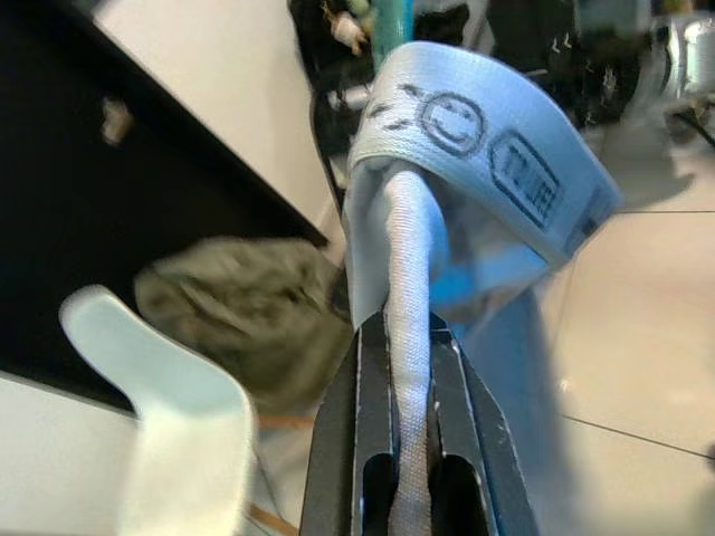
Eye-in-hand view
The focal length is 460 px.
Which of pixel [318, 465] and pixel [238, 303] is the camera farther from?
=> Farther: pixel [238, 303]
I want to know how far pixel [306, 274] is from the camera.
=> The camera is 114.2cm from pixel [306, 274].
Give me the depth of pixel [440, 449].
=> That's 7.2cm.
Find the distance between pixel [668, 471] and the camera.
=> I'd say 86.0cm.
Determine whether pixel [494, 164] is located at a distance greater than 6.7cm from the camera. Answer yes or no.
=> yes
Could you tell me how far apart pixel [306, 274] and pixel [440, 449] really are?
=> About 108.1cm apart.
